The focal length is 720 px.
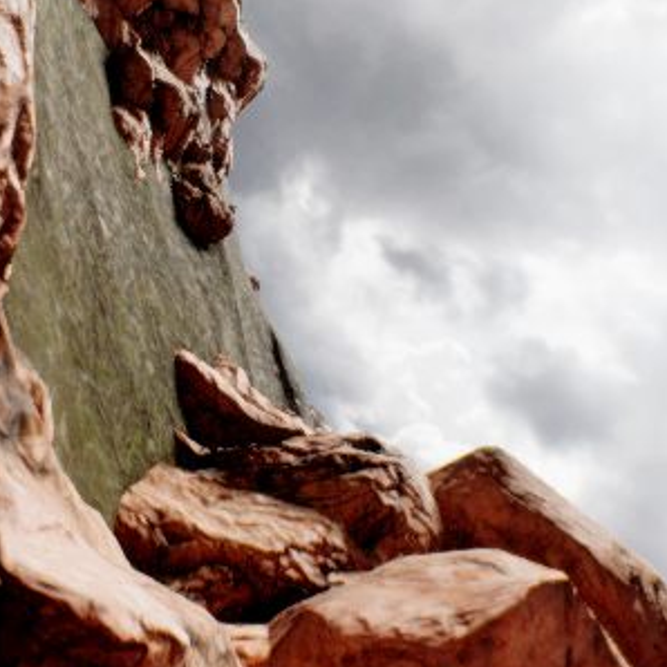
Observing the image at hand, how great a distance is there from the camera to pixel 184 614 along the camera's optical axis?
586 inches

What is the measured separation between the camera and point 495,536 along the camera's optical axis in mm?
38056

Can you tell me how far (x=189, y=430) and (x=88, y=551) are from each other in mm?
29993

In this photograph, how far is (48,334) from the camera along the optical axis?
28821 mm

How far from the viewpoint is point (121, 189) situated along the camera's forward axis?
46.9m

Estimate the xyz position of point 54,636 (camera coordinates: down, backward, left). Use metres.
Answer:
(3.94, -9.77, 3.74)

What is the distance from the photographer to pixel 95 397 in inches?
1291

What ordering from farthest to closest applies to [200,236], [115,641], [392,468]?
1. [200,236]
2. [392,468]
3. [115,641]

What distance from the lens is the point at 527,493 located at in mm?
39130

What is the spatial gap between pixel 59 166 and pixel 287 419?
2353cm

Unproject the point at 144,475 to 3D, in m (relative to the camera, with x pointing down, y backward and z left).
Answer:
(6.72, -35.36, 9.39)

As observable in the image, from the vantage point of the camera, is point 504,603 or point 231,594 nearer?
point 504,603

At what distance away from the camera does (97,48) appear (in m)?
48.8

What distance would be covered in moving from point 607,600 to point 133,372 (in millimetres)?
24842

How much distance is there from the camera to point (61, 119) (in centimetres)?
3638

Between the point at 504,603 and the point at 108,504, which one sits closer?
the point at 504,603

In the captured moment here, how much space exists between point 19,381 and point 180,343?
3184cm

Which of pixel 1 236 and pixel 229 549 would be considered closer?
pixel 1 236

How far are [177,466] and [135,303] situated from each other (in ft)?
32.8

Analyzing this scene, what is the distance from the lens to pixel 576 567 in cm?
3637

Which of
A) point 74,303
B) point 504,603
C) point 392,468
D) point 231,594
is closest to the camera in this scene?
point 504,603

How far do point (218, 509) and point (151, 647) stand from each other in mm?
24721

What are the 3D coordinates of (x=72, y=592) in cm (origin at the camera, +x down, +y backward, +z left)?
(353, -1022, 368)
